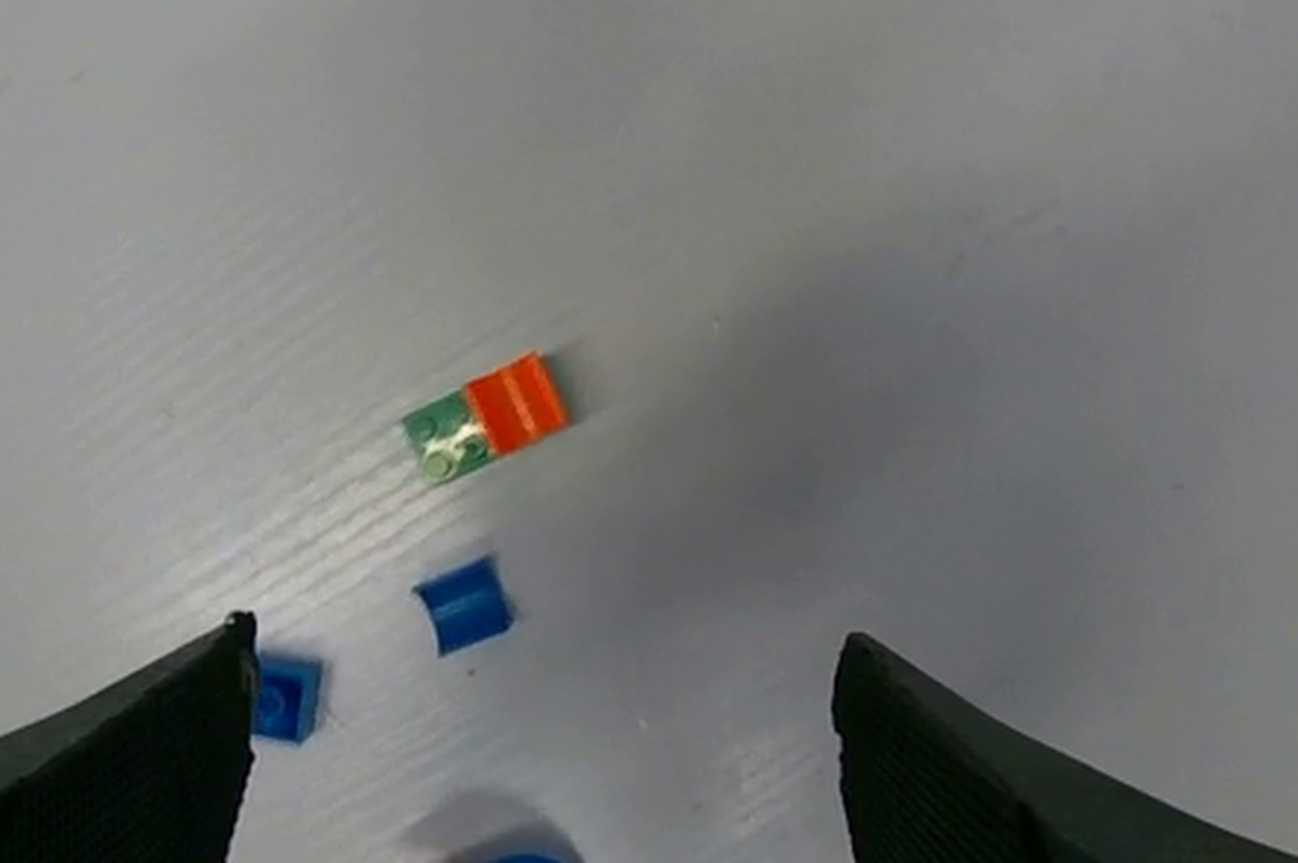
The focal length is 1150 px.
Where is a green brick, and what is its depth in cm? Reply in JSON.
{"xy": [444, 432], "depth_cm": 23.4}
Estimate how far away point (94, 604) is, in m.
0.248
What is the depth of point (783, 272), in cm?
23.4
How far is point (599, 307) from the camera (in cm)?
23.7
